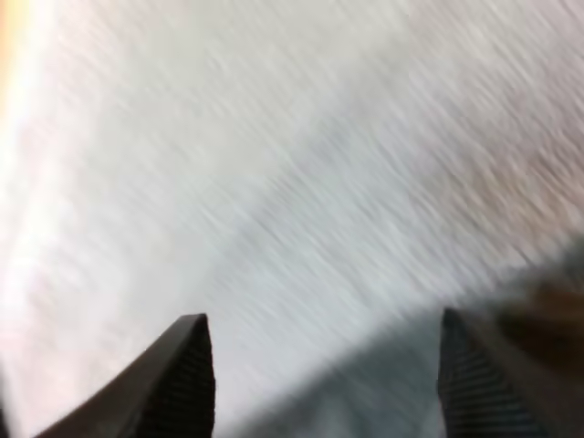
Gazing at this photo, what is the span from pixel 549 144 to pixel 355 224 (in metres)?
0.078

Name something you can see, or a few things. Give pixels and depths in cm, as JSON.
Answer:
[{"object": "towel", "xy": [383, 406], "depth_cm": 22.0}]

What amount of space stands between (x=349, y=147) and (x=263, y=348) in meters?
0.112

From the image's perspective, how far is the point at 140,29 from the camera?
11.90 inches

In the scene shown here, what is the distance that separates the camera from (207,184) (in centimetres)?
28.2

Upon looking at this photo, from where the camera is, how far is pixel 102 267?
14.85 inches

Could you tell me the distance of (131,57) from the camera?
313 millimetres

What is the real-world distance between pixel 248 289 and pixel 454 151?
0.129 metres

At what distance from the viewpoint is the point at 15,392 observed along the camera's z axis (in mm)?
548

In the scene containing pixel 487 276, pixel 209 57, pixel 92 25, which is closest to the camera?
pixel 487 276

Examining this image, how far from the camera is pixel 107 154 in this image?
350 millimetres

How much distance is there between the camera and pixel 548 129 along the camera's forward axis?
0.534 ft

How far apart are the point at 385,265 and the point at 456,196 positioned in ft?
0.132

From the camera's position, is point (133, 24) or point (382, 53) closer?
point (382, 53)

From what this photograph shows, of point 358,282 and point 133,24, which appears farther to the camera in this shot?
point 133,24

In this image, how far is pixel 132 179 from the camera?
33.3 centimetres

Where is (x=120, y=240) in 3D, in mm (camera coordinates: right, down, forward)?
(-113, 8, 354)

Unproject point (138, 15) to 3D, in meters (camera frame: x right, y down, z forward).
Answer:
(-0.086, -0.114, 0.302)
